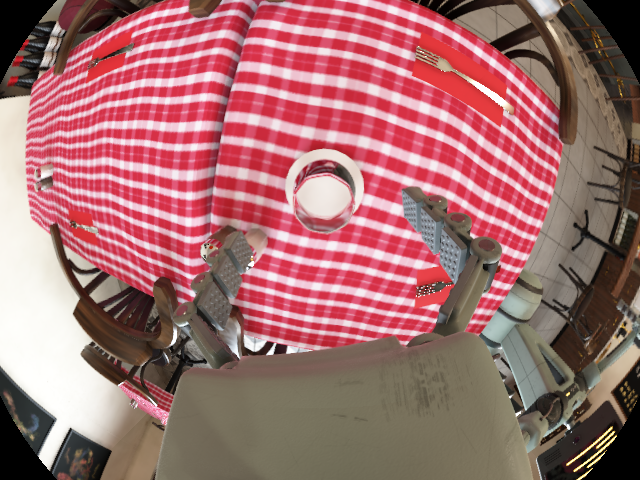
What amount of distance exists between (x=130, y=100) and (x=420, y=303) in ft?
2.118

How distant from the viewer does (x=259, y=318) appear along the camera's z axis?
0.374 meters

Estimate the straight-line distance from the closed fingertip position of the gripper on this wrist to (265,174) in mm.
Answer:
162

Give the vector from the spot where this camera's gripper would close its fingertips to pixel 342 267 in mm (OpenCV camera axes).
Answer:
(33, 54, 175)

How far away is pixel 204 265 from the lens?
0.345 meters

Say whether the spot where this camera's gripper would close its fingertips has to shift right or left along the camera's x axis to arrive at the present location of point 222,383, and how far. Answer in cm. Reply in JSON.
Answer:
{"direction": "left", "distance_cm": 2.5}

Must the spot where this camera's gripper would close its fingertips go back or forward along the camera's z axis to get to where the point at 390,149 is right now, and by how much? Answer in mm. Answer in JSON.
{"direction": "forward", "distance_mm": 104}

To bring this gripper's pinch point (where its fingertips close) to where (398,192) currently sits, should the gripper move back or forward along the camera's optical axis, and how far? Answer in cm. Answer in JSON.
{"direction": "forward", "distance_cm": 12.7}

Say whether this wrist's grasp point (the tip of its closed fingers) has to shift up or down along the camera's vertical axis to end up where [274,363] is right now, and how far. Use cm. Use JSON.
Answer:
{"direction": "down", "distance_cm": 4.4}

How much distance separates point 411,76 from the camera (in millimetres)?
210

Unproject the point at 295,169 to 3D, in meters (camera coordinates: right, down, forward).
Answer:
(-0.032, -0.091, 0.266)

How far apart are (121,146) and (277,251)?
1.186 feet

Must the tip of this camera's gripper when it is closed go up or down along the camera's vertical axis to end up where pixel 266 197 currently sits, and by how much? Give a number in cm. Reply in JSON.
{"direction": "up", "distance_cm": 4.6}

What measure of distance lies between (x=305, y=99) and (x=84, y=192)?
1.796 ft

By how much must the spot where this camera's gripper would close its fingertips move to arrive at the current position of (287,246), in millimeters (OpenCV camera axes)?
(-49, 22, 164)

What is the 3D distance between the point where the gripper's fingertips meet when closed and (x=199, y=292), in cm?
9.2

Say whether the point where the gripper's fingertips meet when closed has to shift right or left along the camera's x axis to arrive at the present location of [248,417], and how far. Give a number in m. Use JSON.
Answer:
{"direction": "left", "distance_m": 0.017}

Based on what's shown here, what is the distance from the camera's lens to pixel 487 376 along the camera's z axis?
0.026 m

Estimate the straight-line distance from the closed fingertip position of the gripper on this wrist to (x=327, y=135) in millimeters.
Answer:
157

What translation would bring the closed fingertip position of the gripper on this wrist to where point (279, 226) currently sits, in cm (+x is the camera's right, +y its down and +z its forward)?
(-5.9, -0.7, 15.2)
